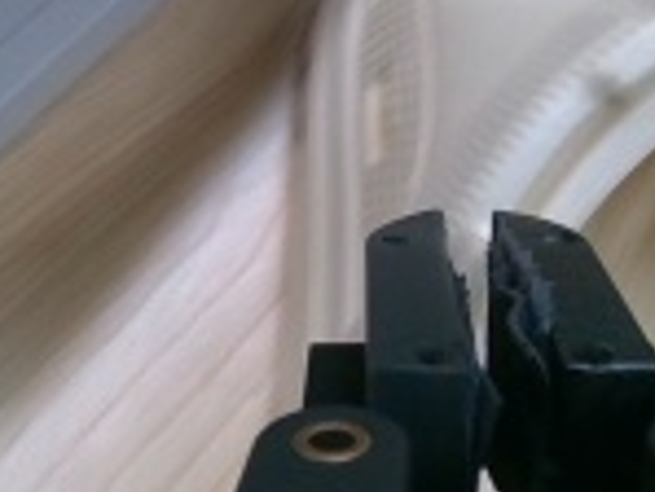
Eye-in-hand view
[request] What's the depth to the spot at <213, 450>, in centimeters?
[reply] Around 17.1 centimeters.
[request] camera distance: the spot at <547, 437> less than the spot at <147, 353>? Yes or no?
[reply] Yes.
[request] Camera-to-spot at <560, 384> range, in centimeters?
[reply] About 7.9 centimeters from the camera.
[request] what is distance of the spot at <617, 142> to the camera
Answer in centimeters.
[reply] About 12.4 centimeters.
[request] what depth is the spot at <353, 441> at
Answer in centimeters.
[reply] The spot at <353, 441> sits about 7.4 centimeters away.
[request] At what distance from the camera does the spot at <19, 283> appear, in centimeters?
[reply] The depth is 17.6 centimeters.
